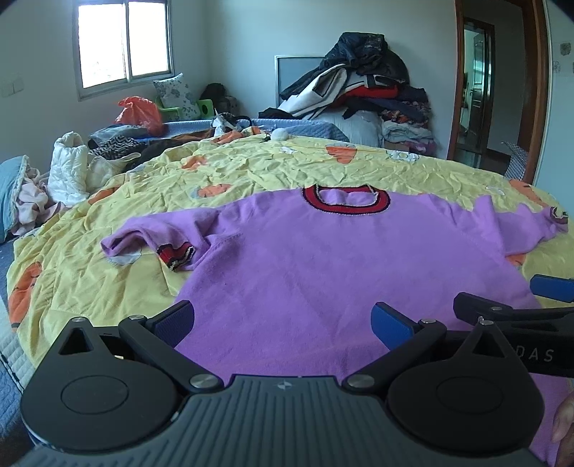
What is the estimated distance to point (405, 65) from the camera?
5.959 feet

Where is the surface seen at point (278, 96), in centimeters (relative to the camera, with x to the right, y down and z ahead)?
(-4.9, -151.2, 251.7)

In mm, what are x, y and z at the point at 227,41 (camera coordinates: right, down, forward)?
(-633, -2269, 2370)

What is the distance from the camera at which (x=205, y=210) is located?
44.0 centimetres

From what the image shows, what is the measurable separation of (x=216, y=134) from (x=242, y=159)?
345 mm

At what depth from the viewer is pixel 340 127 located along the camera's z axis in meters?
1.875

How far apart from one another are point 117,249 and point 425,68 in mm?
2575

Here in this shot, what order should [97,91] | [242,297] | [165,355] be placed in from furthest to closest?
1. [97,91]
2. [242,297]
3. [165,355]

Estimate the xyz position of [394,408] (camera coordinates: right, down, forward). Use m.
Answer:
(0.025, 0.038, 0.047)

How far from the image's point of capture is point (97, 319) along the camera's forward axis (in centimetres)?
26.9

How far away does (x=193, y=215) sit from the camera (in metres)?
0.415

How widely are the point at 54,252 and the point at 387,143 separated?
2.167 m

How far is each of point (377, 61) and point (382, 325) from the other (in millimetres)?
2142

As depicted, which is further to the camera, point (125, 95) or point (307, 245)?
point (125, 95)

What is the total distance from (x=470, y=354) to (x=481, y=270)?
1.091 feet

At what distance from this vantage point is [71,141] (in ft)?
2.006

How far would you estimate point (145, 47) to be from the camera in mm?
1807

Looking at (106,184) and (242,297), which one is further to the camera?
(106,184)

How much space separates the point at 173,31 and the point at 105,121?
1.273 metres

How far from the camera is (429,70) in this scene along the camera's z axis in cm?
174.9

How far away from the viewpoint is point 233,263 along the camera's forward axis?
0.344m

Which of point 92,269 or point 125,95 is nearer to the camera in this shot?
point 92,269

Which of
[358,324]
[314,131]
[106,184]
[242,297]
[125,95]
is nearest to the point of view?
[358,324]
